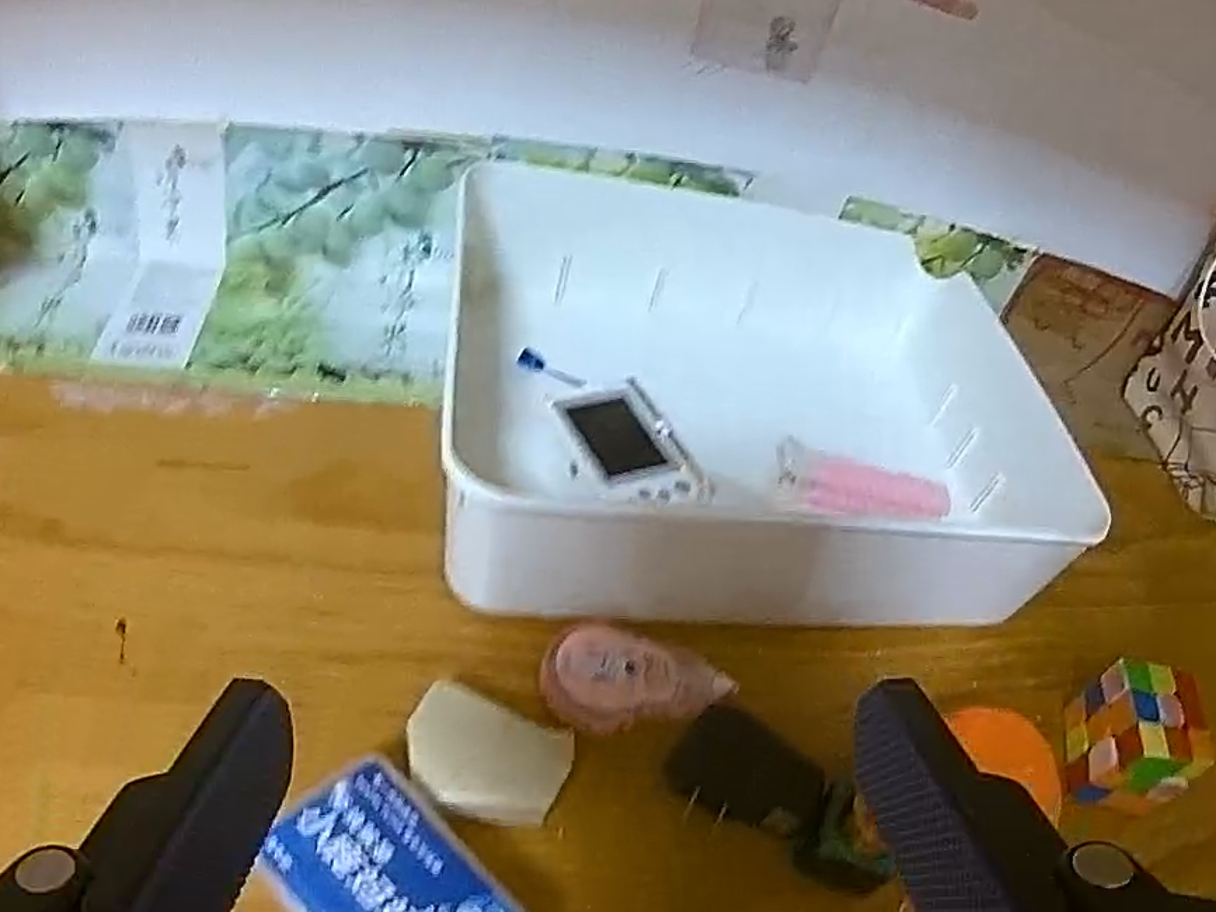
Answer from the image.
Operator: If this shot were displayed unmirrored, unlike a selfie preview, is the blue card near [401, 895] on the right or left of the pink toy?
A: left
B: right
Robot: A
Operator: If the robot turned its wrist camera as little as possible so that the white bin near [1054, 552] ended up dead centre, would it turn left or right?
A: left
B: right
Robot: B
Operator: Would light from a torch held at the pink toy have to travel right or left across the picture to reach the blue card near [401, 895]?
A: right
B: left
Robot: B
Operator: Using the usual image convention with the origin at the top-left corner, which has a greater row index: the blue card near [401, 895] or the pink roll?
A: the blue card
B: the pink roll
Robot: A
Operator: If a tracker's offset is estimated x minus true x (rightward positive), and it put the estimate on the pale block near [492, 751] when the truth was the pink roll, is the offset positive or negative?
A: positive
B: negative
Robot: B
